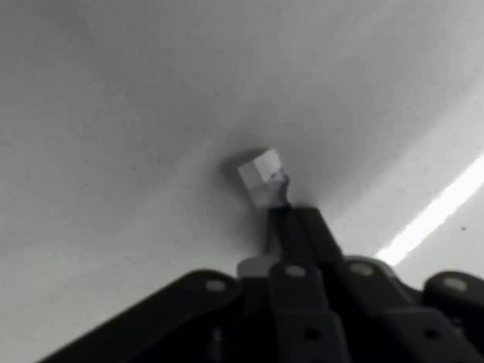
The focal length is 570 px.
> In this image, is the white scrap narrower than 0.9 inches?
Yes.
